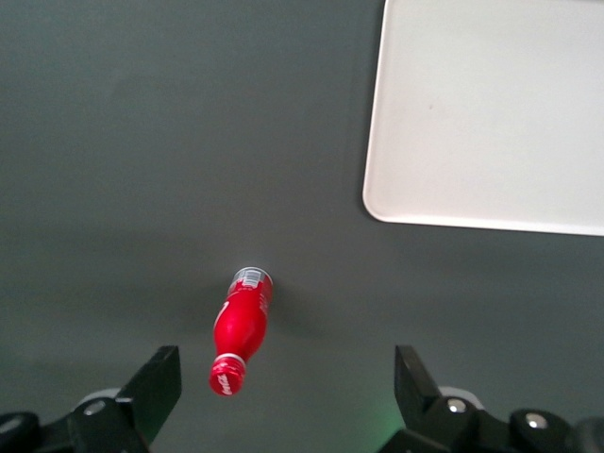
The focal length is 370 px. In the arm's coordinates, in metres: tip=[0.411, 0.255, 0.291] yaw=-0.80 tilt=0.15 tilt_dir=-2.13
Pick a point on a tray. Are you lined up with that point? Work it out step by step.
Tray: pixel (490, 113)
Going straight down, the gripper lands at: (289, 205)
Error right in the image: about 0.234 m
Error up in the image: about 0.100 m
Image right, in the arm's axes = (cos(yaw), sin(yaw)) = (cos(-0.80), sin(-0.80)) = (0.697, -0.717)
Image up, in the arm's axes = (-sin(yaw), cos(yaw)) = (0.717, 0.697)
Move = error right * image right + error up * image up = 0.234 * (0.697, -0.717) + 0.100 * (0.717, 0.697) = (0.235, -0.098) m
New position = tip + move = (0.411, 0.255) + (0.235, -0.098) = (0.646, 0.157) m
Distance to move = sqrt(0.235^2 + (-0.098)^2) = 0.255 m
Lined up (within 0.02 m)? 0.255 >= 0.02, so no
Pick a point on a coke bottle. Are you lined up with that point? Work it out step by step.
Coke bottle: pixel (242, 326)
Going straight down, the gripper lands at: (289, 205)
Error right in the image: about -0.049 m
Error up in the image: about -0.096 m
Image right, in the arm's axes = (cos(yaw), sin(yaw)) = (cos(-0.80), sin(-0.80)) = (0.697, -0.717)
Image up, in the arm's axes = (-sin(yaw), cos(yaw)) = (0.717, 0.697)
Move = error right * image right + error up * image up = -0.049 * (0.697, -0.717) + (-0.096) * (0.717, 0.697) = (-0.103, -0.032) m
New position = tip + move = (0.411, 0.255) + (-0.103, -0.032) = (0.308, 0.223) m
Distance to move = sqrt((-0.103)^2 + (-0.032)^2) = 0.108 m
Lined up (within 0.02 m)? 0.108 >= 0.02, so no
